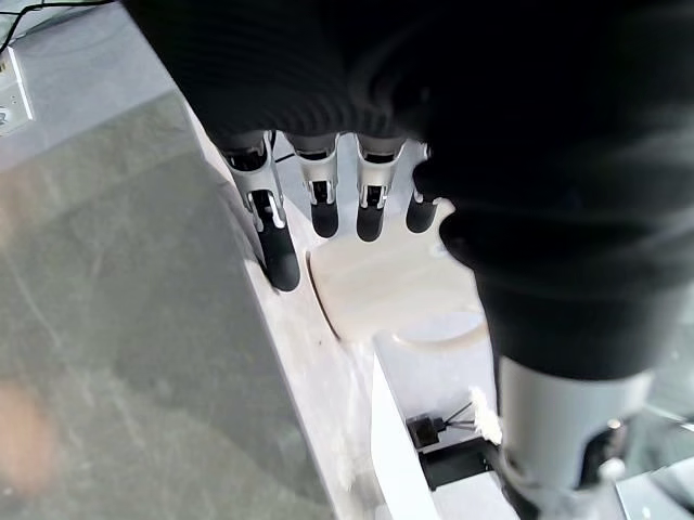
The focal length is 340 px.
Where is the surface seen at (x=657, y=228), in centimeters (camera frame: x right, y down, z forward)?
(4.5, -0.8, 5.1)

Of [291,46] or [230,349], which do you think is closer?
[291,46]

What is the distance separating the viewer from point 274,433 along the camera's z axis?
0.14 m

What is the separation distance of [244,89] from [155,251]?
0.309 feet

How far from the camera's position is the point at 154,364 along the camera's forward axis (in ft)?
0.46

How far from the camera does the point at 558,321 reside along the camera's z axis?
0.197 feet

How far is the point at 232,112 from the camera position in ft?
0.25

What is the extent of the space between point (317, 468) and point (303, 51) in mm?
139

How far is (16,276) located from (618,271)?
204 millimetres

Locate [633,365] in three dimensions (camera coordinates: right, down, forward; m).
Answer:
(0.052, 0.016, 0.063)

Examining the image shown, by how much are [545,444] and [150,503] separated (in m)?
0.15

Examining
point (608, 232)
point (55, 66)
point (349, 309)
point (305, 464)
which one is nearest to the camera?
point (608, 232)

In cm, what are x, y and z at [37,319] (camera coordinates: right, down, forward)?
(-13.4, 1.7, 14.2)

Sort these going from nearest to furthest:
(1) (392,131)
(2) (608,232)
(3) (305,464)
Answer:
(2) (608,232)
(1) (392,131)
(3) (305,464)

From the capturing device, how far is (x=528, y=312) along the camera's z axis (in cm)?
6.2

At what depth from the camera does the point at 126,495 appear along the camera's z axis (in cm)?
14.0

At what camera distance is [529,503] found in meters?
0.11

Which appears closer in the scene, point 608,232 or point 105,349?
point 608,232

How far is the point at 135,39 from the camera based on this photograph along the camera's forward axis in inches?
23.49

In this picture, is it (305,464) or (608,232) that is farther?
(305,464)

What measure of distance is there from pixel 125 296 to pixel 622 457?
7.12 inches

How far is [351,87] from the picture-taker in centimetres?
6.6

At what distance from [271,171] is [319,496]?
12.5 centimetres
